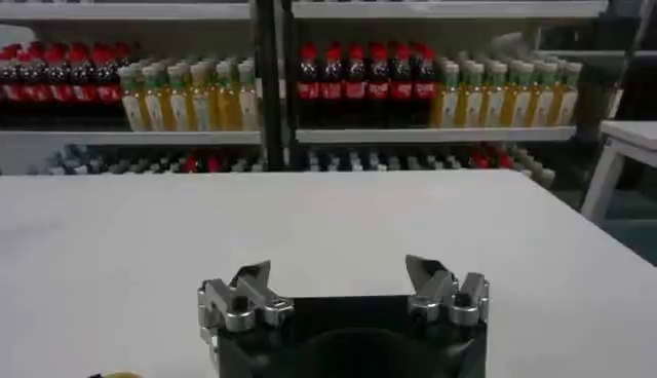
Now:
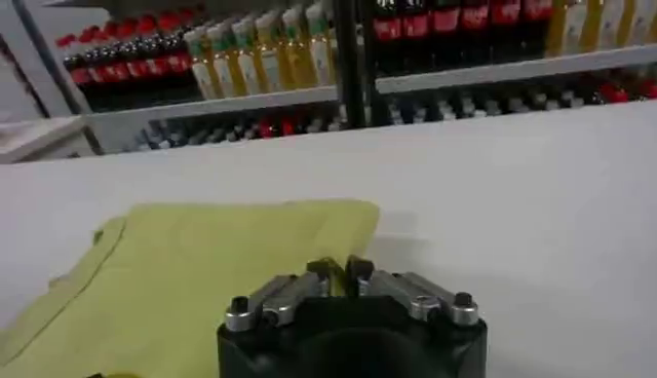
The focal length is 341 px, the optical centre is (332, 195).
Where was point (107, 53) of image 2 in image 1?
[28, 74]
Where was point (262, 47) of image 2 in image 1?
[194, 90]
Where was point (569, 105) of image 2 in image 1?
[451, 166]
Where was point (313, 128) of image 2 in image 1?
[238, 167]
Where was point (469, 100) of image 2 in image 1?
[375, 155]
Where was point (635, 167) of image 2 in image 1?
[450, 212]
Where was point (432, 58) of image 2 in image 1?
[344, 117]
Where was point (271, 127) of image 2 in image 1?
[197, 163]
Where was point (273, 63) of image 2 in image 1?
[204, 105]
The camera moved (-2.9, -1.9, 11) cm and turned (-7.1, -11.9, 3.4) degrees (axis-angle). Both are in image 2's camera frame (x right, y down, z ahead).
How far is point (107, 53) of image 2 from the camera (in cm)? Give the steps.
Same point in image 1: (28, 74)
Lens distortion: small
With the camera's turn undone = (28, 74) rotated by (7.1, 11.9, -3.4) degrees = (120, 61)
Shift in x = 120 − 107 = 13 px
Pixels from centre = 120 − 332 = -212 px
Depth = (focal length × move right − pixels from centre × move ahead) / shift = (341 × (-2.9) − (-212) × 11) / 13 = (-988.9 − (-2332)) / 13 = 1343.1 / 13 = 103.3 cm
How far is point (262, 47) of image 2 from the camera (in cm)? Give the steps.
Same point in image 1: (194, 90)
Lens distortion: small
With the camera's turn undone = (194, 90) rotated by (7.1, 11.9, -3.4) degrees = (260, 56)
Shift in y = 56 − 47 = 9 px, too small to triangulate
Depth by eye ≈ 95.2 cm
